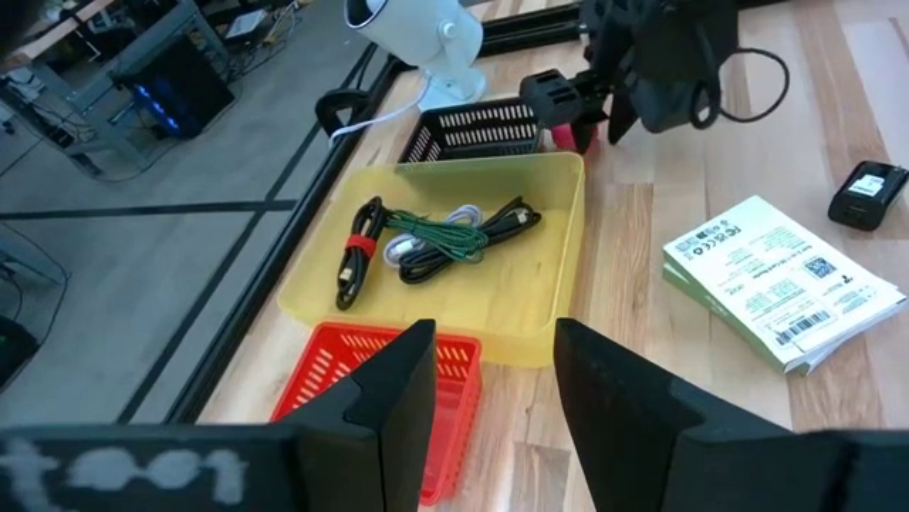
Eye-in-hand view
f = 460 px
Q1. Left or right: which way must the jaws travel to line up with the red basket at (345, 343)?
A1. left

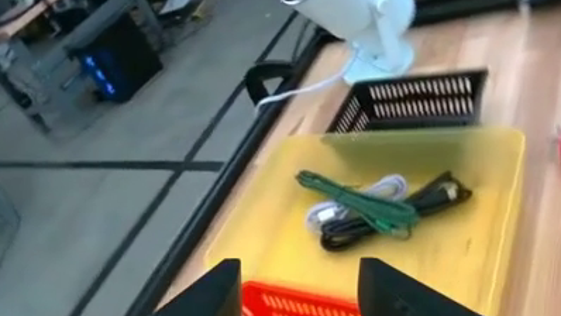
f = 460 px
Q2. Left or right: which way must the jaws travel to line up with the yellow plastic bin at (454, 253)?
A2. right

